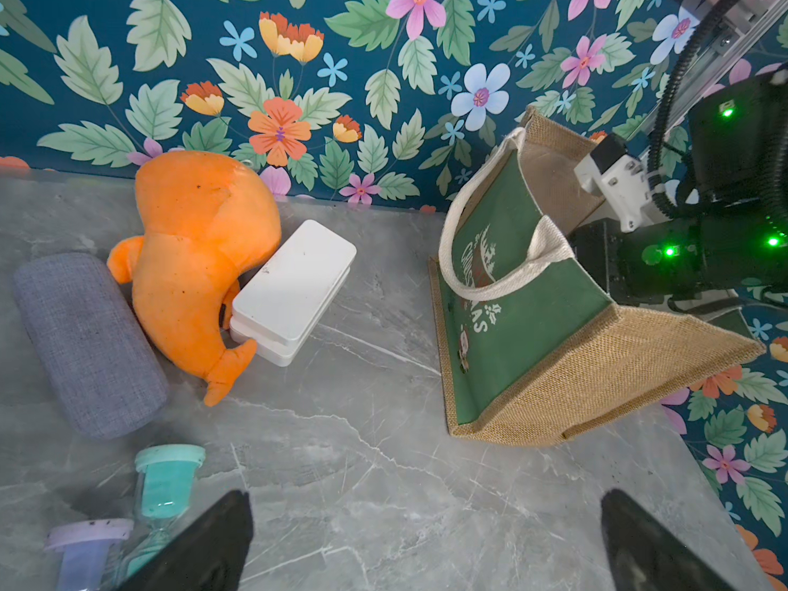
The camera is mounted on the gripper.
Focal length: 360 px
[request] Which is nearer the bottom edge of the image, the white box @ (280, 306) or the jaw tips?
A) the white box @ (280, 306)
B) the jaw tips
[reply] B)
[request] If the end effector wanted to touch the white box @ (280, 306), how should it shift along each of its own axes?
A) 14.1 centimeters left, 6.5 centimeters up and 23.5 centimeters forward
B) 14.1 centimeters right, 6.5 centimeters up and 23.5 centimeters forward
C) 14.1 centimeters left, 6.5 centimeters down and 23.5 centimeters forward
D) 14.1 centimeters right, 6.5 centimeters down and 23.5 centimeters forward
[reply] C)
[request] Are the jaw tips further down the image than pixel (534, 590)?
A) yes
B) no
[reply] B)
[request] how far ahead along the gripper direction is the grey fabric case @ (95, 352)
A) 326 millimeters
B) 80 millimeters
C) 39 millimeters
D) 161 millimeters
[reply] D)
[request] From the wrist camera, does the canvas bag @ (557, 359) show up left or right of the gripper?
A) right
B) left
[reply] A)
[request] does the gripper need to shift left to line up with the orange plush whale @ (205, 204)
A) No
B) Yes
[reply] B)
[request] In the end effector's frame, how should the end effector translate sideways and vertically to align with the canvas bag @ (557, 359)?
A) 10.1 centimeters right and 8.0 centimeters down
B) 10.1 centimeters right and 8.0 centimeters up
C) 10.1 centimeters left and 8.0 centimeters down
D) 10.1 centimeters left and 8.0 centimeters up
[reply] A)
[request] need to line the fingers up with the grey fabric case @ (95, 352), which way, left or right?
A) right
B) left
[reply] B)
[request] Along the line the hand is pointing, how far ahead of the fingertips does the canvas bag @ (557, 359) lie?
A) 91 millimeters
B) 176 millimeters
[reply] B)
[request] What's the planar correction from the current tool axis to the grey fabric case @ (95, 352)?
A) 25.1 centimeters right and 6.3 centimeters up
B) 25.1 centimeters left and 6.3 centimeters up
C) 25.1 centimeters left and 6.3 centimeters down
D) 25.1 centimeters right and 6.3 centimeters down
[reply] C)
